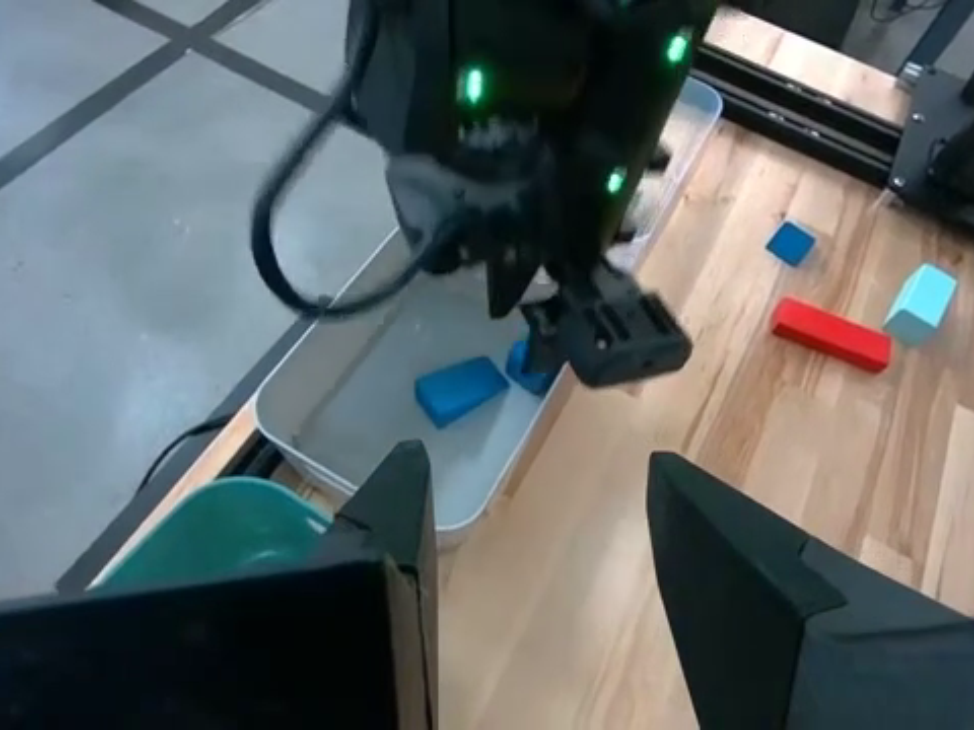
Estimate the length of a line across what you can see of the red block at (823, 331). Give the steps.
True size ≈ 9.2 cm
Edges: (776, 313), (890, 357)
Size in the image = sqrt((890 - 776)^2 + (357 - 313)^2) = 122 px
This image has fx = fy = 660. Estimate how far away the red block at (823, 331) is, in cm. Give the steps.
Distance from the camera = focal length * true size / size in the image = 660 * 9.2 / 122 = 49.8 cm
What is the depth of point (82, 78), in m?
1.690
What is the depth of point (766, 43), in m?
0.703
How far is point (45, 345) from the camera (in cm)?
131.5
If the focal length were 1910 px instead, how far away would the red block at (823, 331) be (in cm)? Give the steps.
Distance from the camera = focal length * true size / size in the image = 1910 * 9.2 / 122 = 144.0 cm
